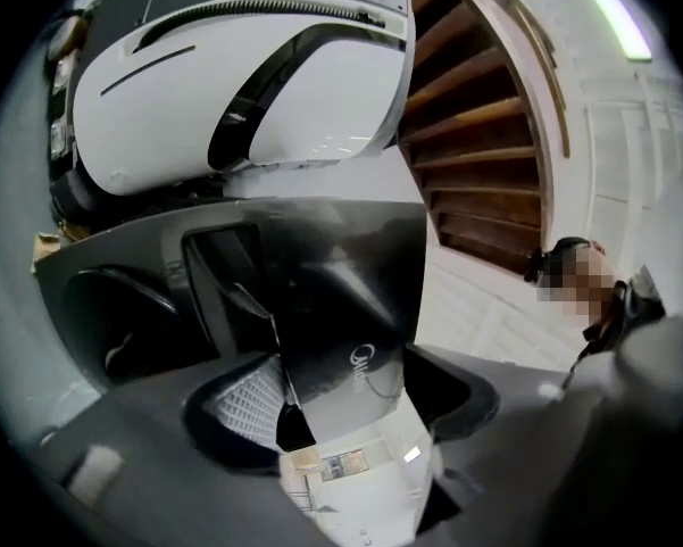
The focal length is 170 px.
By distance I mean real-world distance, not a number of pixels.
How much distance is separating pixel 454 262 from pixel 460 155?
1103 mm

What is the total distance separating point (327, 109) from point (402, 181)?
157.3 cm

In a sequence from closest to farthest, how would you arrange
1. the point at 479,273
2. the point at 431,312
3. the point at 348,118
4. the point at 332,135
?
the point at 348,118, the point at 332,135, the point at 479,273, the point at 431,312

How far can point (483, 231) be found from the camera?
1.276 metres

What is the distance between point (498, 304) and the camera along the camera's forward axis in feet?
3.954

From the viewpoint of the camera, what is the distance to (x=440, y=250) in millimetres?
1829

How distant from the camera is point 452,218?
160.6cm

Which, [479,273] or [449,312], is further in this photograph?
[449,312]

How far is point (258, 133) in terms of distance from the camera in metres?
0.264

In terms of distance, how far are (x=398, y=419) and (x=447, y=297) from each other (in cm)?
357.9

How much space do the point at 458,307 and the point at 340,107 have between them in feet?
7.768

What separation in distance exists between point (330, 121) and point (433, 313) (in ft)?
8.880

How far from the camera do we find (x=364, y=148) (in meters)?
0.413

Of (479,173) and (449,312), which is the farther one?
(449,312)

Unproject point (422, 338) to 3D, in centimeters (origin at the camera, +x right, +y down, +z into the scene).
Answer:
(137.2, 112.1, 268.1)

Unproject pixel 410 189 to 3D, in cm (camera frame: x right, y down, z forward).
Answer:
(73.0, -88.5, 160.9)

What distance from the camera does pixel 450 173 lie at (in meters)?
1.200

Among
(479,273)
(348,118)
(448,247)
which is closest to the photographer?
(348,118)

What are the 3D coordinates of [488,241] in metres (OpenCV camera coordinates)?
(1.328, -0.277, 1.249)

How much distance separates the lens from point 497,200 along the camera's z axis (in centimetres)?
97.2

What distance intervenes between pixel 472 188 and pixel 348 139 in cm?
127.6

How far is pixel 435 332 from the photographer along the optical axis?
2.360m

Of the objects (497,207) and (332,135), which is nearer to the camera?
(332,135)
